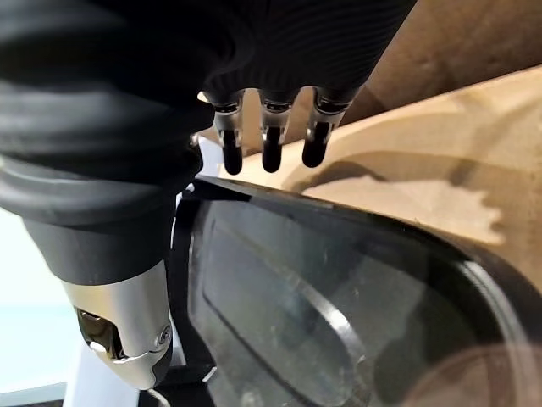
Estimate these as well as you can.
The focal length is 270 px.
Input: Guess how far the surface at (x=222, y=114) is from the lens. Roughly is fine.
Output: About 141 mm
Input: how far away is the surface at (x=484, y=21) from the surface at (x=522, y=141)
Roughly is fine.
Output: About 50 mm
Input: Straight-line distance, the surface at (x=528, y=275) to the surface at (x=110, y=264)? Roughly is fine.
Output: About 142 mm
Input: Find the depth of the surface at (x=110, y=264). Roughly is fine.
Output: About 63 mm
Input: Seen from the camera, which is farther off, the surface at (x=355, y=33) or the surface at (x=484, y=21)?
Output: The surface at (x=484, y=21)
